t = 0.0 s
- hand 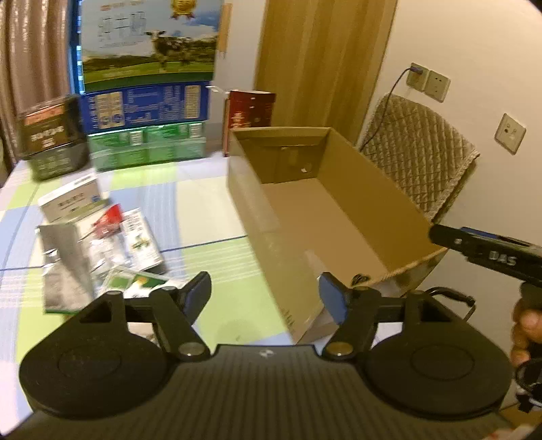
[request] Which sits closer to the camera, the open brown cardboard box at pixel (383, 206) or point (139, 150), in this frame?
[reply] the open brown cardboard box at pixel (383, 206)
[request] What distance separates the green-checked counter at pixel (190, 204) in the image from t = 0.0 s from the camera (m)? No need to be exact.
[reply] 0.46 m, roughly.
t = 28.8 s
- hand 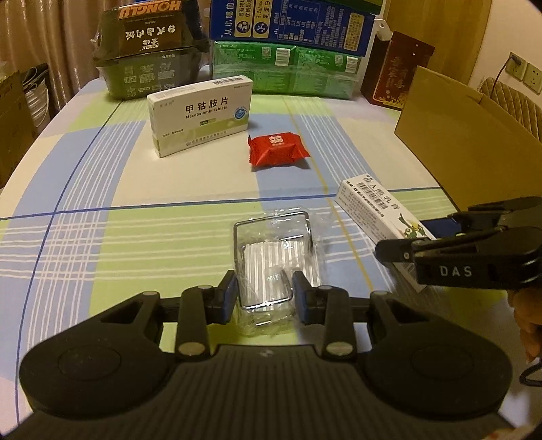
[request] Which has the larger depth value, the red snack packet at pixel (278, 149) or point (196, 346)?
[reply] It would be the red snack packet at pixel (278, 149).
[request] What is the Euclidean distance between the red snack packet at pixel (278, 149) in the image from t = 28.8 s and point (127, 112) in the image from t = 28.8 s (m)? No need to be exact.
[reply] About 0.26 m apart.
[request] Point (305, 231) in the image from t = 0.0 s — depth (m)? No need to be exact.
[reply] That's 0.45 m.
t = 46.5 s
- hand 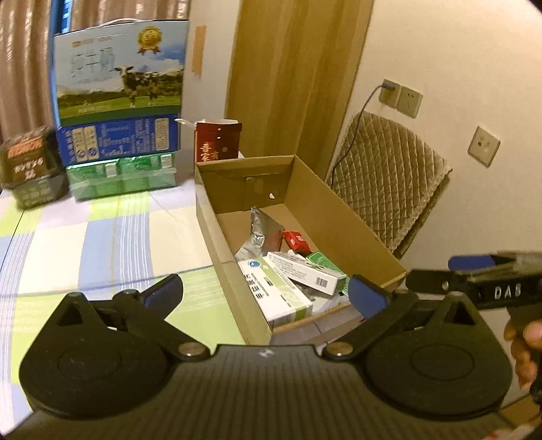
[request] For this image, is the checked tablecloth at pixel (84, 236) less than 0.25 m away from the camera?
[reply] No.
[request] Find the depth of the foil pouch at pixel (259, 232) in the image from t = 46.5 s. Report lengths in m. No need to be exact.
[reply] That's 0.43 m.
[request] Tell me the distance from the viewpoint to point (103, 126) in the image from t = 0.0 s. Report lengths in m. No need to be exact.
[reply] Looks like 0.43 m.
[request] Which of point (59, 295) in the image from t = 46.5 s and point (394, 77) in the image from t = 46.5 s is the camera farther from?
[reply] Point (394, 77) in the image from t = 46.5 s is more distant.
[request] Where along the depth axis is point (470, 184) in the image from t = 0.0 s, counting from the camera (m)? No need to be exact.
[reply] Close to 0.59 m.
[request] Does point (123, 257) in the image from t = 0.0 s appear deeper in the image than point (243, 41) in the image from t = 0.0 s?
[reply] No.
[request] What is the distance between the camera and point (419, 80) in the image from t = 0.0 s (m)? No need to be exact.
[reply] Roughly 0.66 m.
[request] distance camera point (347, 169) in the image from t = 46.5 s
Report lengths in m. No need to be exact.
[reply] About 0.91 m from the camera.
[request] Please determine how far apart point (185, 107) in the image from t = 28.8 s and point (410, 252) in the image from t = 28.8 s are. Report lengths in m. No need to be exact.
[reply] Straight line: 0.25 m.
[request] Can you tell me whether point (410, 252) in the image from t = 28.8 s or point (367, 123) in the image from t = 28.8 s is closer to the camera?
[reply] Point (410, 252) in the image from t = 28.8 s is in front.
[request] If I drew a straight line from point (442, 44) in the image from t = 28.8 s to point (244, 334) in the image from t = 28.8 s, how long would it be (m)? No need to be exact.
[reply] Around 0.95 m.
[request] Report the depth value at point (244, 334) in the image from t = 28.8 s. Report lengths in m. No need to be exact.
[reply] Somewhere near 0.15 m.
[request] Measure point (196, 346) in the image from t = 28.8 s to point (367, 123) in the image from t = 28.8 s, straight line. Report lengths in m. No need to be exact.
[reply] It comes to 0.42 m.
